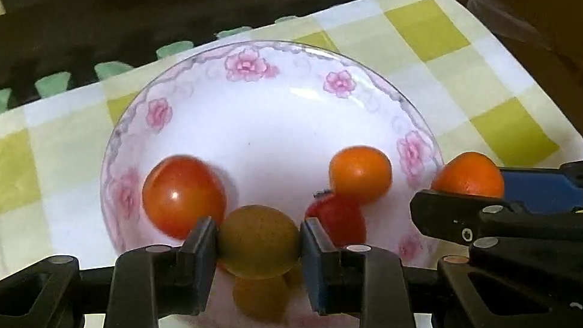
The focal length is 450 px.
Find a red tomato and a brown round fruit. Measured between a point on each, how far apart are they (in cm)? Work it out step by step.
Red tomato: at (182, 190), depth ~ 20.5 cm
Brown round fruit: at (259, 244), depth ~ 14.3 cm
Offset across the image ~ 3.7 cm
Depth offset = 20.5 - 14.3 = 6.2 cm
Total distance = sqrt(offset across the image**2 + depth offset**2) = sqrt(3.7**2 + 6.2**2) = 7.2 cm
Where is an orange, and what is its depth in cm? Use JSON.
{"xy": [472, 173], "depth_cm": 16.2}
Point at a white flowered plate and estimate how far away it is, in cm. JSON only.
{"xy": [265, 111], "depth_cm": 28.0}
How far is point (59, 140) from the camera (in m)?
0.265
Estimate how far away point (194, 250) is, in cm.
11.9
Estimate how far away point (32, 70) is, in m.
0.287
